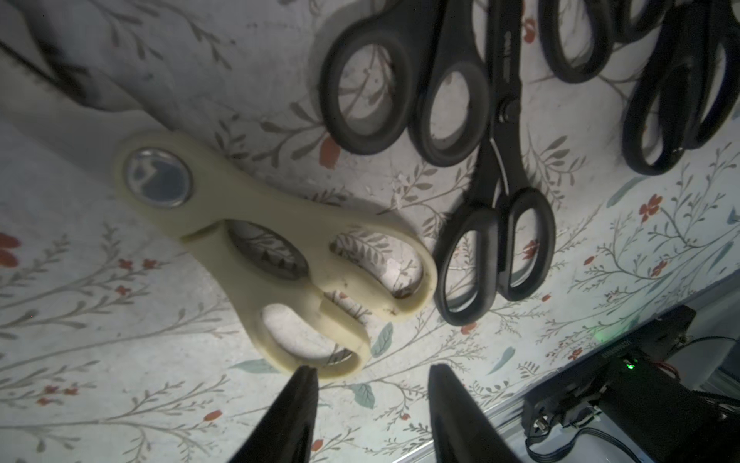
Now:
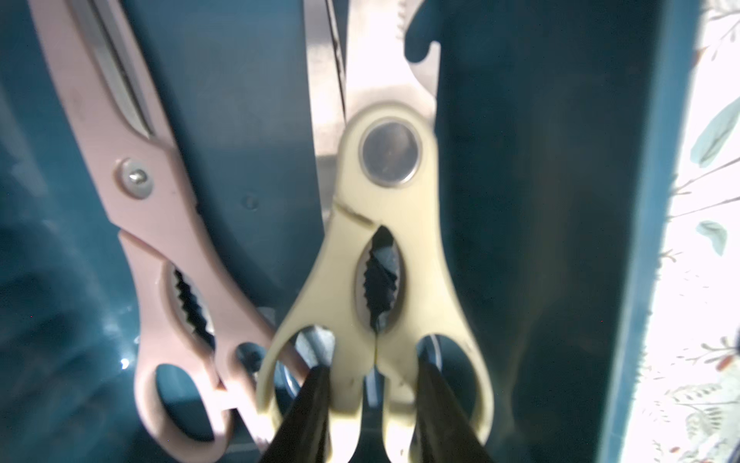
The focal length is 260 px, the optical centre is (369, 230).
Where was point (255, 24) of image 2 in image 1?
out of view
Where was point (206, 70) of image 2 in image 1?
out of view
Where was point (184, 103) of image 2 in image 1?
out of view
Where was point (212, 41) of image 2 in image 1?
out of view
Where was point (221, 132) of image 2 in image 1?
out of view
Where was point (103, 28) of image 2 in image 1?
out of view
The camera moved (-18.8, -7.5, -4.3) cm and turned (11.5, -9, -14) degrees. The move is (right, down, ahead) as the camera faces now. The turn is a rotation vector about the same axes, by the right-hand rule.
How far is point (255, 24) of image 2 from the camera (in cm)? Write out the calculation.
Same point in image 1: out of view, so can't triangulate
Estimated depth ≈ 7.7 cm
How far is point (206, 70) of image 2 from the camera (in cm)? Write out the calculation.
Same point in image 1: out of view, so can't triangulate
Estimated depth ≈ 7.8 cm
